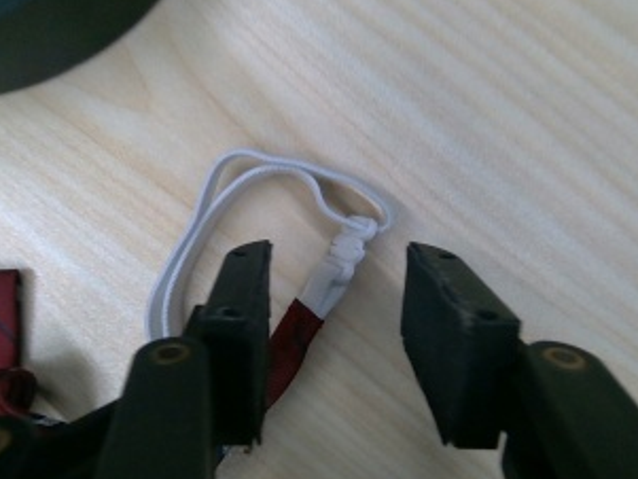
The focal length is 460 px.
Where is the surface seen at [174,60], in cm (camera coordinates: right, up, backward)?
(-4.0, 4.9, -12.5)

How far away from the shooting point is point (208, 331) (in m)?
0.069

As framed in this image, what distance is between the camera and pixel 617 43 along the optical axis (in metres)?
0.131

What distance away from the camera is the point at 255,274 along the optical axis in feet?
0.270

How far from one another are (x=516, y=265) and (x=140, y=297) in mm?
103

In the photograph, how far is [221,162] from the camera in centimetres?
12.2

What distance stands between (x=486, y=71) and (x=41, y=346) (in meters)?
0.144

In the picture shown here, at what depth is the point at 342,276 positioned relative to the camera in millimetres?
123

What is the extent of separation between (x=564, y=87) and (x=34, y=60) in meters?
0.140

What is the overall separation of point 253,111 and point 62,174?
55mm

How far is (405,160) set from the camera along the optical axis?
12.8cm

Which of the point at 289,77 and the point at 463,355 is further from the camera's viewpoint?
the point at 289,77

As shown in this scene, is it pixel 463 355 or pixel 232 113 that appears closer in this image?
pixel 463 355

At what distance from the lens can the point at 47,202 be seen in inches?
4.82

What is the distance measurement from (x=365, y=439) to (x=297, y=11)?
11.9 centimetres

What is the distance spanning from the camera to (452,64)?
12.9cm

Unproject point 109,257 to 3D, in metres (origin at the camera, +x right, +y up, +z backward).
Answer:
(-0.058, -0.005, -0.123)

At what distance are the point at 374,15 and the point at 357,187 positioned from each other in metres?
0.048

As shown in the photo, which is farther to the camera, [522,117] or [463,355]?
[522,117]

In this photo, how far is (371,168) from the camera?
0.417ft

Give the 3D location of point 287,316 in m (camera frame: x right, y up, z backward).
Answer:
(-0.008, -0.020, -0.120)
